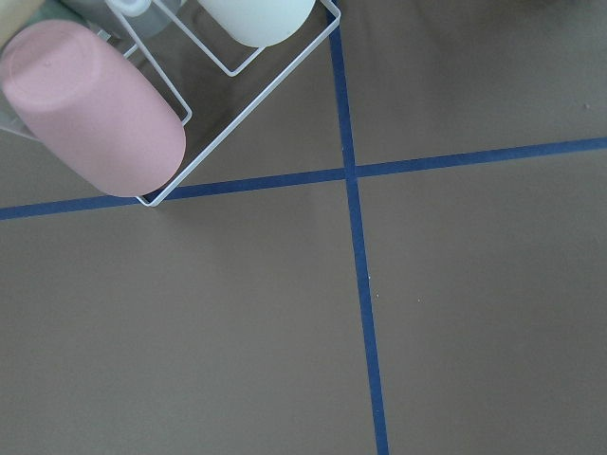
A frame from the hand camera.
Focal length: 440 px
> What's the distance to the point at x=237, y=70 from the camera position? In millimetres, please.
about 371 millimetres
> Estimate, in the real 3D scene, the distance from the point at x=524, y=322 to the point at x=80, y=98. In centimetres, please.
about 36.7 centimetres
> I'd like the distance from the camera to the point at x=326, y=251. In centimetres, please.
about 37.5 centimetres
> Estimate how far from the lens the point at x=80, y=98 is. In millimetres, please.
about 222 millimetres
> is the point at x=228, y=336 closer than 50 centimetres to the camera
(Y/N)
Y
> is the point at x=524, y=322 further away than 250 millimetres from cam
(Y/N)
Y
